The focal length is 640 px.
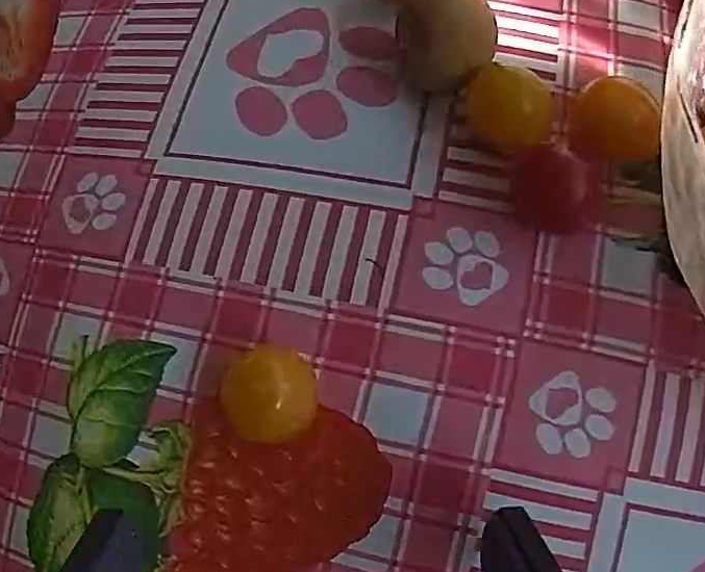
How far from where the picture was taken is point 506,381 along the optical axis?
0.138m

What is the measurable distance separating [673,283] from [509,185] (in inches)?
1.80

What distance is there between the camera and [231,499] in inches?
5.43

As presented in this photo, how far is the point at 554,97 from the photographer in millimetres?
157

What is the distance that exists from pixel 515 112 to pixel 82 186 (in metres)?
0.116

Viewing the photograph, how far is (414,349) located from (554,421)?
35 millimetres

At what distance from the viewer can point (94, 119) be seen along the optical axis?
0.174 m

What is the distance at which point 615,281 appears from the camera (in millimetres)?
141

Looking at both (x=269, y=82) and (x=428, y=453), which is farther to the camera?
(x=269, y=82)

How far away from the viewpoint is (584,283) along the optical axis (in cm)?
14.2

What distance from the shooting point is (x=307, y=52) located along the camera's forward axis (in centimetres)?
17.0

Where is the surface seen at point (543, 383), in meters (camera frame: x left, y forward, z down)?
(-0.042, 0.137, 0.021)

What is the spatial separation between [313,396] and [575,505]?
6.2 cm

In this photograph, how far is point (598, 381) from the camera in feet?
0.442

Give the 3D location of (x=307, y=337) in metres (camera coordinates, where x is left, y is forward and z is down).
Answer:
(0.010, 0.147, 0.012)

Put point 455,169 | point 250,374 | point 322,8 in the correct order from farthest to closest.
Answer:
point 322,8 > point 455,169 > point 250,374

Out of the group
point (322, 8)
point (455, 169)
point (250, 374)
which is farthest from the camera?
point (322, 8)

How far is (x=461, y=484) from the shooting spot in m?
0.132

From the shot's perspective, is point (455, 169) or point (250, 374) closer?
point (250, 374)

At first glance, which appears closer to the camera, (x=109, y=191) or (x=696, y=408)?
(x=696, y=408)

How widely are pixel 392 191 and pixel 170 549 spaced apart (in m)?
0.100

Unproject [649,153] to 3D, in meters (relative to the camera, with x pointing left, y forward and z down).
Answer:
(-0.070, 0.138, -0.032)

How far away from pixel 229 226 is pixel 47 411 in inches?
2.65
